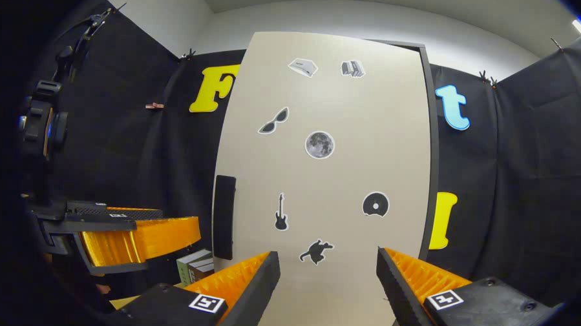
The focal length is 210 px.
Depth reading at the cabinet door @ [328, 179]? -> around 29.7 centimeters
Which one is farther, camera-wise: pixel [390, 214] or pixel [360, 83]? -> pixel [360, 83]
Camera distance of pixel [393, 153]? -> around 28.7 centimeters
What is the distance between the cabinet door @ [328, 179] and pixel [360, 83], measured point to point? -> around 19.5 centimeters
Work out how far pixel [393, 153] is from pixel [390, 214]. -> around 10.7 centimeters
Compute the norm of the vector from pixel [165, 190] to pixel [329, 8]. -> around 160.7 centimeters
